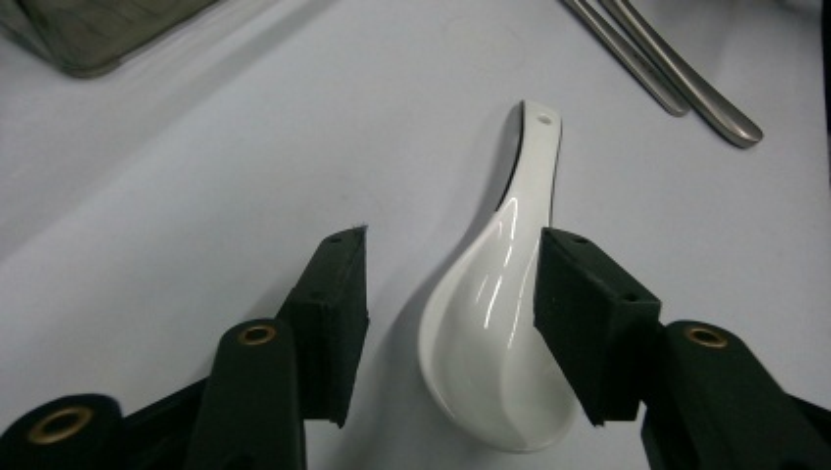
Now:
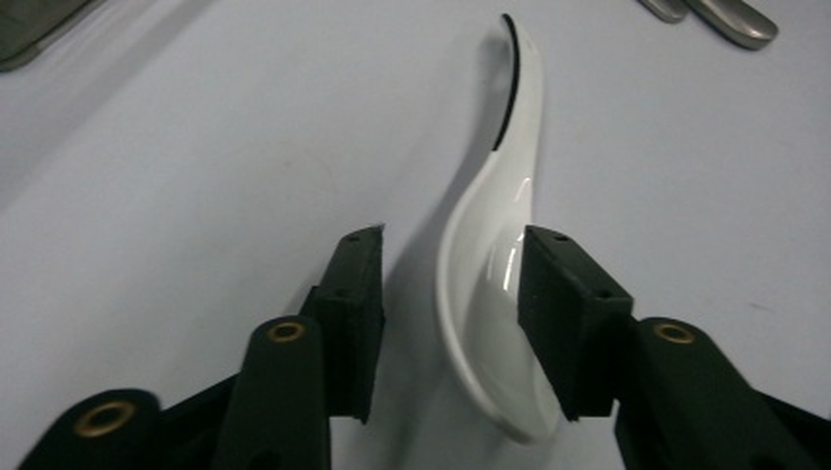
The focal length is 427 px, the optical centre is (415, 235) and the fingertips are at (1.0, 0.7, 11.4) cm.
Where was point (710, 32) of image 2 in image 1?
[708, 128]
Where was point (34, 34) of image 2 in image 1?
[117, 48]
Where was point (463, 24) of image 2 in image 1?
[495, 103]
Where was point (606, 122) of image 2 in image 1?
[619, 194]
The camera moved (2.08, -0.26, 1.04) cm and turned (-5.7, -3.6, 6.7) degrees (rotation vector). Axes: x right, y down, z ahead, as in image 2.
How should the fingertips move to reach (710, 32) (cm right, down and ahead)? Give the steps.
In image 1: (708, 128)
Lens distortion: small
Corrected for the turn = (708, 128) rotated by (5.7, 3.6, -6.7) degrees = (742, 37)
Shift in x = 742 − 710 = 32 px
Pixels from centre = 742 − 415 = 327 px
Depth = (focal length × move right − pixels from centre × move ahead) / shift = (427 × 2.08 − 327 × 1.04) / 32 = (888.16 − 340.08) / 32 = 548.08 / 32 = 17.1 cm
Right of the camera = (x − centre x) × depth / focal length = (710 − 415) × 17.1 / 427 = 11.8 cm
Down from the camera = (y − centre y) × depth / focal length = (32 − 235) × 17.1 / 427 = -8.1 cm
Offset = (right, down, depth) − fingertips = (11.8, -8.1, 17.1) − (1.0, 0.7, 11.4) = (10.8, -8.8, 5.7) cm
Would the fingertips close on that exact spot? no
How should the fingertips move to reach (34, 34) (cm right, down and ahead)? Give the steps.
In image 1: (117, 48)
Lens distortion: small
Corrected for the turn = (117, 48) rotated by (5.7, 3.6, -6.7) degrees = (121, 40)
Shift in x = 121 − 34 = 87 px
Pixels from centre = 121 − 415 = -294 px
Depth = (focal length × move right − pixels from centre × move ahead) / shift = (427 × 2.08 − (-294) × 1.04) / 87 = (888.16 − (-305.76)) / 87 = 1193.92 / 87 = 13.7 cm
Right of the camera = (x − centre x) × depth / focal length = (34 − 415) × 13.7 / 427 = -12.2 cm
Down from the camera = (y − centre y) × depth / focal length = (34 − 235) × 13.7 / 427 = -6.4 cm
Offset = (right, down, depth) − fingertips = (-12.2, -6.4, 13.7) − (1.0, 0.7, 11.4) = (-13.2, -7.1, 2.3) cm
Would the fingertips close on that exact spot? no
